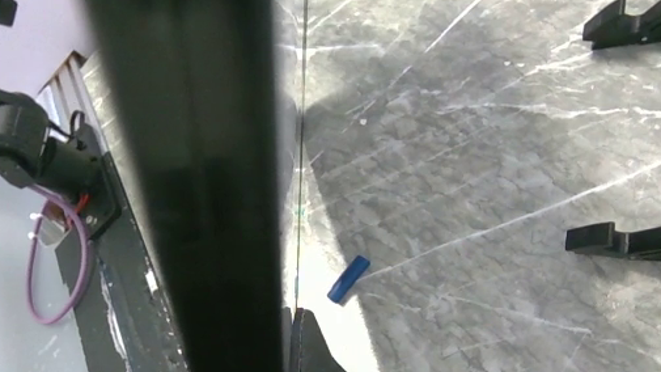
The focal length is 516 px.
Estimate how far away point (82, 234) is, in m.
0.608
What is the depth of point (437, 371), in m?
0.337
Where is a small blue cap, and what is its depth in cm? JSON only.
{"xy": [349, 279], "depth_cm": 39.4}
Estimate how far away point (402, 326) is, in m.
0.361
